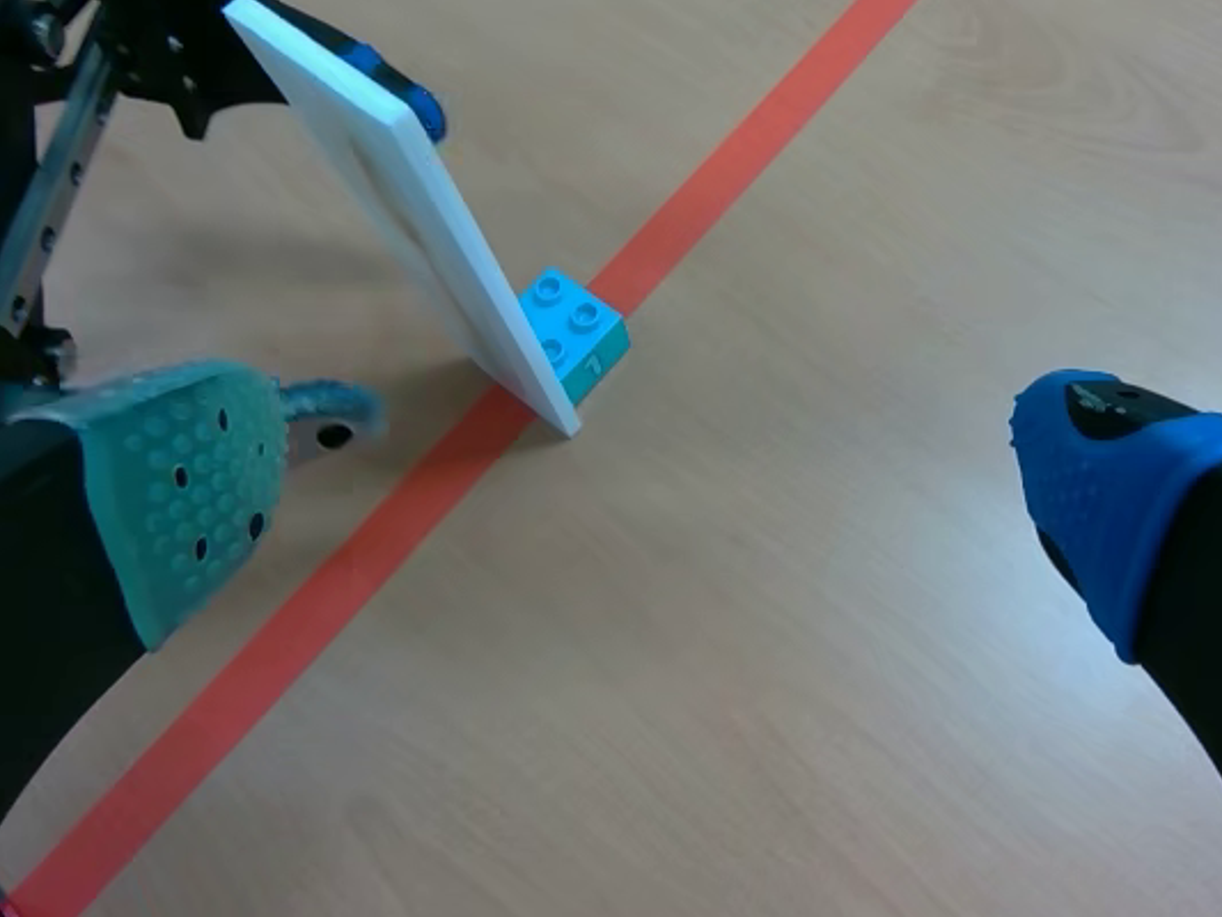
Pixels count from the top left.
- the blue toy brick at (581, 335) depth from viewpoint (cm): 28.7
